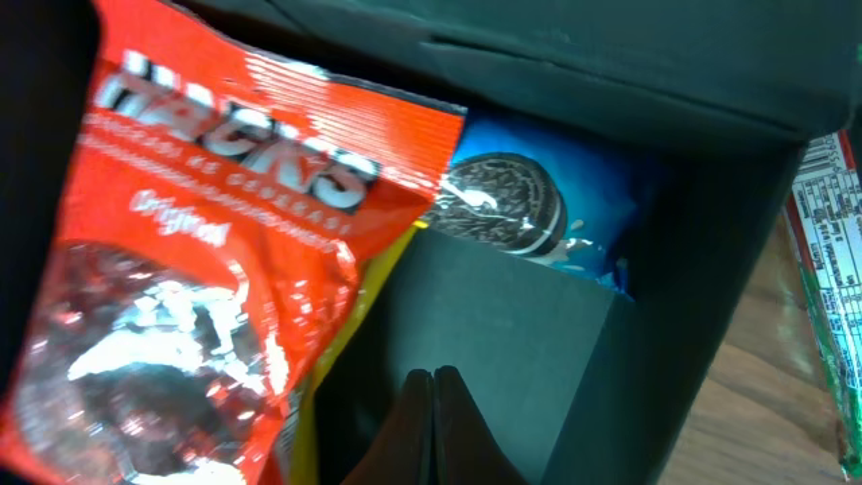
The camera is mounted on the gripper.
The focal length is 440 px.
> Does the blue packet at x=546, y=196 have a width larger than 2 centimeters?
Yes.
